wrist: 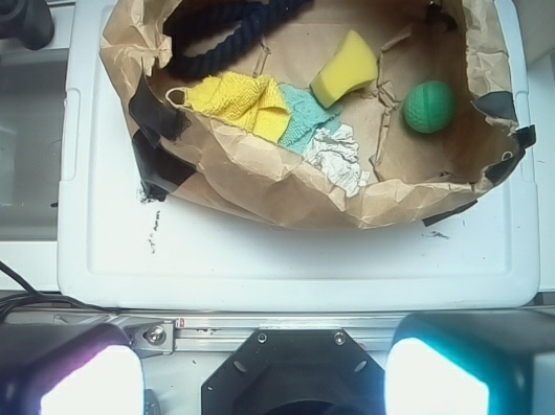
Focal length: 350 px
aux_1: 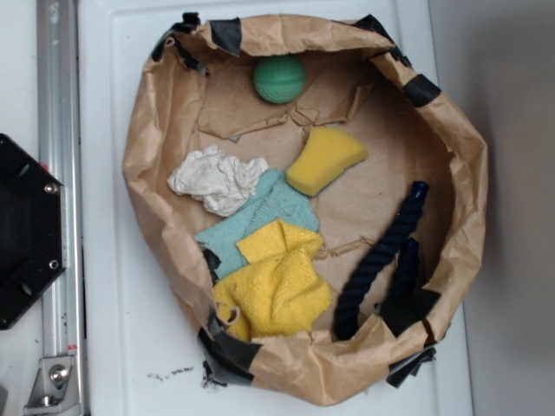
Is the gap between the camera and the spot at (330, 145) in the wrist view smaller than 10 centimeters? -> No.
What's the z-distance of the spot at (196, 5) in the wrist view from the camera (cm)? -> 29.1 centimeters.
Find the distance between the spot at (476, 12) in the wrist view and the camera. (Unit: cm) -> 20.9 centimeters.
